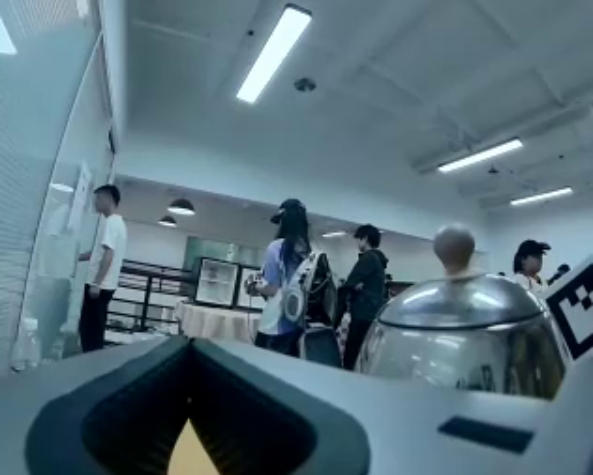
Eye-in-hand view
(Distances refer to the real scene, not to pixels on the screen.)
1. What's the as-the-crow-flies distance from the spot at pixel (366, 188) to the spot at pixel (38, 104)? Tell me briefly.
Estimated: 15.7 feet.
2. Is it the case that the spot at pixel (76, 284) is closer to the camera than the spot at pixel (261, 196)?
yes
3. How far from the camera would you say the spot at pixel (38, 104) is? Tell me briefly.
2.1 feet or so.
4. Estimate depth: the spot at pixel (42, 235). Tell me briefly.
Its depth is about 3.1 feet.
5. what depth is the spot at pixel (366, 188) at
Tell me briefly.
Its depth is about 16.2 feet.
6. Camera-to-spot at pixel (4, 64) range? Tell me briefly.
1.3 feet.
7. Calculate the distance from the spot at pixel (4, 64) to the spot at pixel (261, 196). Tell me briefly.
Around 11.6 feet, point to point.
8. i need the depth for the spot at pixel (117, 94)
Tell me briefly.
The depth is 6.2 feet.
